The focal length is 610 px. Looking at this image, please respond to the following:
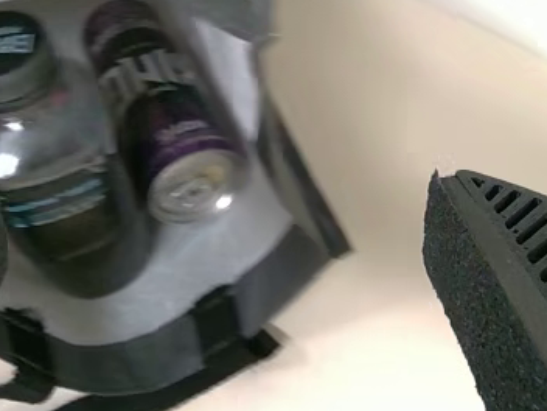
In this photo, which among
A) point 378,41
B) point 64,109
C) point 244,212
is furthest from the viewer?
point 378,41

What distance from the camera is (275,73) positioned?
1.341ft

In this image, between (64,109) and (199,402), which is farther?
(199,402)

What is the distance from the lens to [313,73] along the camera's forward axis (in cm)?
40.5

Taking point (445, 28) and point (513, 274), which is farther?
point (445, 28)

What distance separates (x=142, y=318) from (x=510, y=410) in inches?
11.04

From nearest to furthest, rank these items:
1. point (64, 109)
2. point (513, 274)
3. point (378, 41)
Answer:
point (513, 274) → point (64, 109) → point (378, 41)

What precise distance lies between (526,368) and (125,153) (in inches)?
11.02

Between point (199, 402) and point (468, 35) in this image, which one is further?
point (468, 35)

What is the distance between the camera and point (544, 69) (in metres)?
0.388

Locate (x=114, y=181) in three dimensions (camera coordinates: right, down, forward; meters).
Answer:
(-0.075, -0.012, 0.286)

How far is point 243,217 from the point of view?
1.162 ft

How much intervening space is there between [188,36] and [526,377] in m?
0.346

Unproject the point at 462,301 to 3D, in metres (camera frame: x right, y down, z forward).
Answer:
(0.030, 0.015, 0.100)

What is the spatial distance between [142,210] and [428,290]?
16.1 cm

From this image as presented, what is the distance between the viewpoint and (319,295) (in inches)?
13.31

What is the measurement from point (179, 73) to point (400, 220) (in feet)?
0.502

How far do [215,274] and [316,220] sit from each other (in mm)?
90

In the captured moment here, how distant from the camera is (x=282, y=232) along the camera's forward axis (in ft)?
0.958

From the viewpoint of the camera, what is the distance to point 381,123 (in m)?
0.382

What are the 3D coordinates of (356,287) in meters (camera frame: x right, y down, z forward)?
(0.045, 0.044, 0.338)

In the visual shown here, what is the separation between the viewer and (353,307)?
0.333 m

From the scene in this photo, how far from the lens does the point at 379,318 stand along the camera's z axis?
0.329 m
